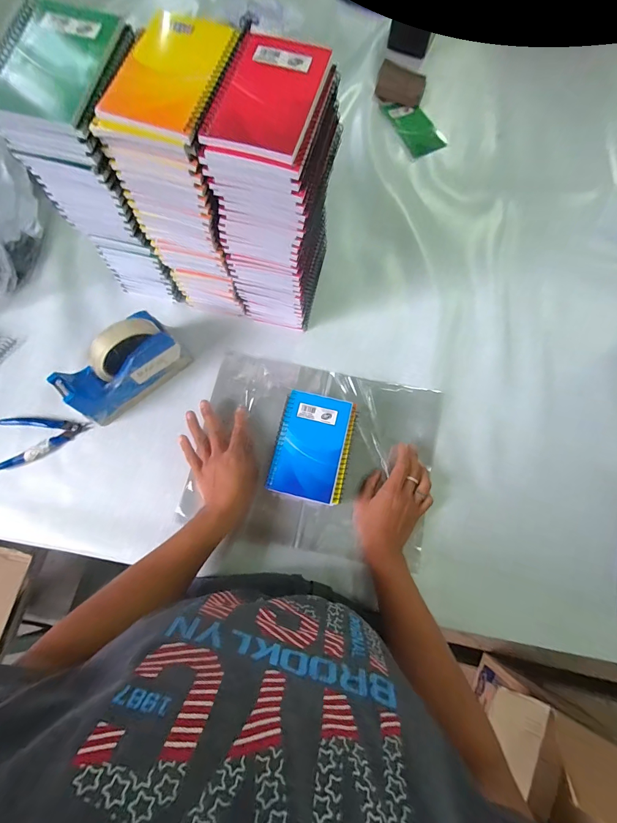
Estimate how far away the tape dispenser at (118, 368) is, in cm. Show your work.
Endpoints: (68, 406), (166, 330)
True span ≈ 16.7 cm
Span in pixels = √((166 - 68)² + (406 - 330)²) = 124 px
Focal length ≈ 350 px
Depth = focal length · true span / span in pixels = 350 · 16.7 / 124 = 47.1 cm
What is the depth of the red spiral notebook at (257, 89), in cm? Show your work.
Endpoints: (287, 38), (243, 152)
True span ≈ 10.6 cm
Span in pixels = √((287 - 243)² + (152 - 38)²) = 122 px
Depth = focal length · true span / span in pixels = 350 · 10.6 / 122 = 30.4 cm
